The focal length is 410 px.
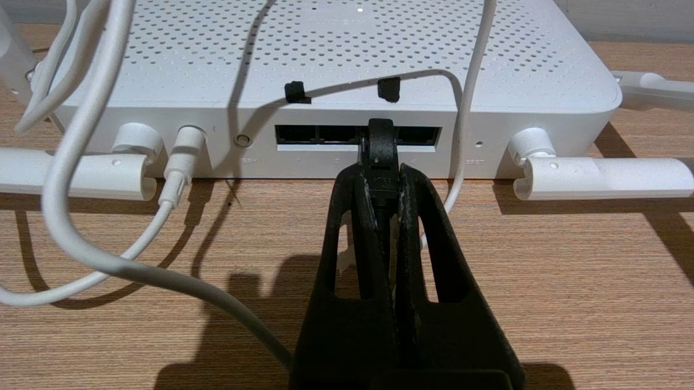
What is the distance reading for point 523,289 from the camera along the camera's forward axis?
0.441 feet

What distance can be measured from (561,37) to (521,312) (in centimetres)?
11.6

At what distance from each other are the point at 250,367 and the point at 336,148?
0.08 metres

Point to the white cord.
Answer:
(70, 171)

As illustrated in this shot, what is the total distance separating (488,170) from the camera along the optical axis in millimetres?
162

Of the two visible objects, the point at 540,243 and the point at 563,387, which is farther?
the point at 540,243

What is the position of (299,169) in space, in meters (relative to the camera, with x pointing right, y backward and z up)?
(-0.018, -0.158, 0.010)

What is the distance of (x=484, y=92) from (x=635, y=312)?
3.42 inches

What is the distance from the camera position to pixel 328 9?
0.584ft

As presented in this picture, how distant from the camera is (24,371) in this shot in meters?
0.11

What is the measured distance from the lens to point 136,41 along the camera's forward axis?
0.519 feet

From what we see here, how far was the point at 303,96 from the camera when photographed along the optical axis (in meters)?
0.14

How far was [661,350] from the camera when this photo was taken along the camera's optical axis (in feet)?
0.40

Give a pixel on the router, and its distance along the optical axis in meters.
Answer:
(333,45), 0.161 meters

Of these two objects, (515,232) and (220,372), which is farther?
(515,232)

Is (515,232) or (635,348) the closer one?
(635,348)

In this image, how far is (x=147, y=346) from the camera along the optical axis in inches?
4.59

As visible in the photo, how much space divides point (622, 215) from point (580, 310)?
0.05 meters

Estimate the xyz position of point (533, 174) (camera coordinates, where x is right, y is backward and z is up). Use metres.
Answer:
(0.061, -0.133, 0.007)

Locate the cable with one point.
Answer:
(380, 153)
